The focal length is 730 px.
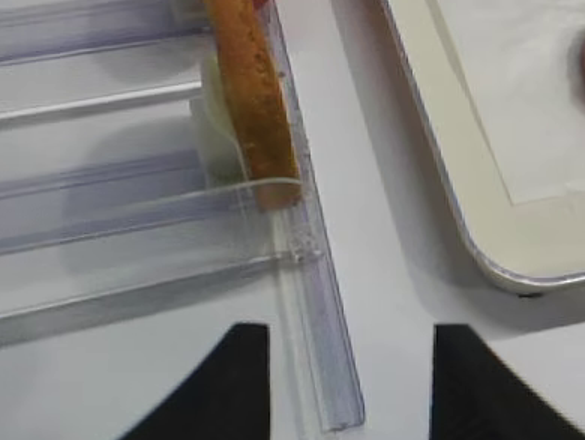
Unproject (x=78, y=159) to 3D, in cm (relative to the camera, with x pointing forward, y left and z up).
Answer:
(35.7, 10.0, 2.8)

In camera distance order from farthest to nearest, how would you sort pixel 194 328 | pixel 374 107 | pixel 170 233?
1. pixel 374 107
2. pixel 170 233
3. pixel 194 328

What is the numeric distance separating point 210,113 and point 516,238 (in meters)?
0.14

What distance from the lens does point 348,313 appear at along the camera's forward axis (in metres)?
0.30

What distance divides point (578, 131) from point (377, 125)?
0.10 meters

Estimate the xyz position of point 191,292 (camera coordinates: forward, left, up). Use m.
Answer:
(0.315, 0.042, -0.030)

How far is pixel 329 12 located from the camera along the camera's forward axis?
1.305 ft

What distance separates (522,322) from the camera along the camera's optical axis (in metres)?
0.29

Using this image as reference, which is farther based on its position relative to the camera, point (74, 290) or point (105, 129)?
point (105, 129)

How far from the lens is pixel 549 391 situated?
0.28 meters

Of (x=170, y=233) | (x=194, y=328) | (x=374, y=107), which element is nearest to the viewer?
(x=194, y=328)

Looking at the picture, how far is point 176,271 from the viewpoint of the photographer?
32.1cm

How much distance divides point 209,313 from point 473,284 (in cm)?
11.1

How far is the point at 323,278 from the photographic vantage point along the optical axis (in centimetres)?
31.3

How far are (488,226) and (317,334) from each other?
89 millimetres

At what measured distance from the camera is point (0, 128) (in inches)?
14.60

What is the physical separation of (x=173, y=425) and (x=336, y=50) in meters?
0.32

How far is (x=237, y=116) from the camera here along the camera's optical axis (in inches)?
10.10

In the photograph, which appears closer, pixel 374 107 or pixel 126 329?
pixel 126 329

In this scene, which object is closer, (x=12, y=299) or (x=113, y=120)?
(x=12, y=299)

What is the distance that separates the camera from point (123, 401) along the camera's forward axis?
0.29 metres

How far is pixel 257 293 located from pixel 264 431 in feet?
0.64

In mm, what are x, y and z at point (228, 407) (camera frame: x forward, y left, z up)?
(89, 8, -22)
